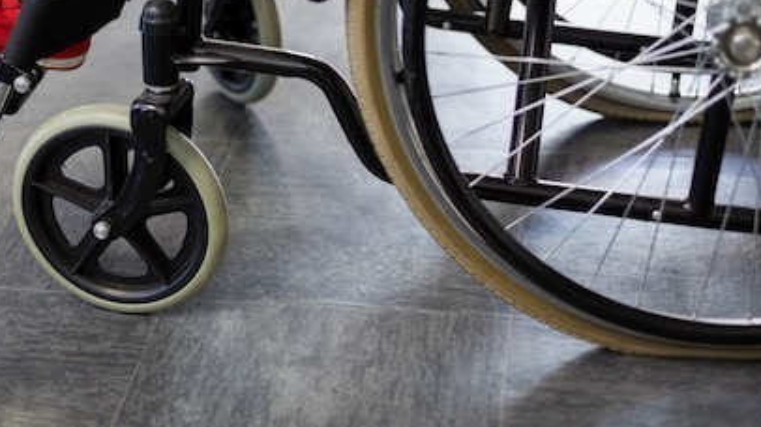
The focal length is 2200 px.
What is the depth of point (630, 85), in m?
2.303
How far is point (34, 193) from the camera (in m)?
1.964
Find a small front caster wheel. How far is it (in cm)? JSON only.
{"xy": [100, 244], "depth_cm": 195.2}
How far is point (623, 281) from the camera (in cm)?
202.8
